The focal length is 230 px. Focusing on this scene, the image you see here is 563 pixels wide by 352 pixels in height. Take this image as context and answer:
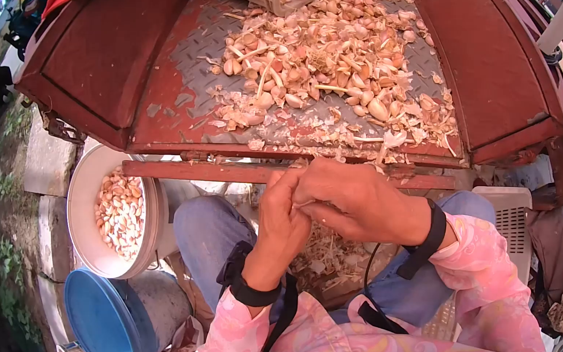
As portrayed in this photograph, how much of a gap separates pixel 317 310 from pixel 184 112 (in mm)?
411

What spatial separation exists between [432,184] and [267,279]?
1.043 feet

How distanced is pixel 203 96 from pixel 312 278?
22.60 inches

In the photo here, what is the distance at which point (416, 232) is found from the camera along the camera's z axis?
180mm

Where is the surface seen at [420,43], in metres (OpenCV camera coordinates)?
(0.315, -0.306, 0.379)

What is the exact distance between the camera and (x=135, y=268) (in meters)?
0.370

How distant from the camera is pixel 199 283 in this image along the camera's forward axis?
320mm

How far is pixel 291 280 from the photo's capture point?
0.410 metres

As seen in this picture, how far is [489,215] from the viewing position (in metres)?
0.226

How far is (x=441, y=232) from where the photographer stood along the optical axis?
18.0 centimetres

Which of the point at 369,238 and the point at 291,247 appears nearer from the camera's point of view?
the point at 369,238

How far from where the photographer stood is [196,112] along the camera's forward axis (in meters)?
0.334

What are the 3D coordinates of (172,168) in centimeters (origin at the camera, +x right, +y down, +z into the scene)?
(-16.4, -1.1, 30.9)

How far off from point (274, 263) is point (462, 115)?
0.422 m

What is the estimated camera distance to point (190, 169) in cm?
31.0

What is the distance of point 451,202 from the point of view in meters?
0.294

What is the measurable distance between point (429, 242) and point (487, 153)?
0.230 m

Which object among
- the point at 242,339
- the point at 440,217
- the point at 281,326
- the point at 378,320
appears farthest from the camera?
the point at 281,326

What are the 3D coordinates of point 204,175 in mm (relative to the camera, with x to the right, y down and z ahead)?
(-111, -1, 311)

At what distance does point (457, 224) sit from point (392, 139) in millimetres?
160

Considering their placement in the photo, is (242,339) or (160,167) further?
(160,167)

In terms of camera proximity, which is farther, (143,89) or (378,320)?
(143,89)

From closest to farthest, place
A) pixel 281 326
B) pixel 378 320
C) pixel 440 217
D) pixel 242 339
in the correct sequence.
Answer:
pixel 440 217 < pixel 242 339 < pixel 378 320 < pixel 281 326
